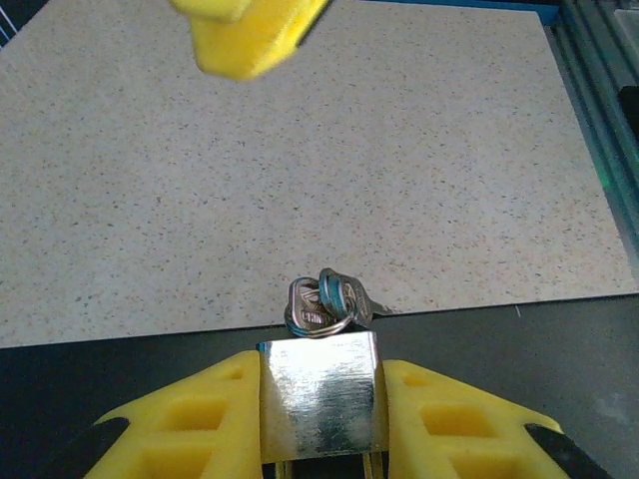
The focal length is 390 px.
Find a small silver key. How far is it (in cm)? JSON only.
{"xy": [339, 296], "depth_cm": 9.7}
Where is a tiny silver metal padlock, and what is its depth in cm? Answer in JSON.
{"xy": [319, 404], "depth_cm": 8.4}
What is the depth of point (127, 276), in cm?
31.8
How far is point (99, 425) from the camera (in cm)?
6.2
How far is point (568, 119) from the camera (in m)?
0.427
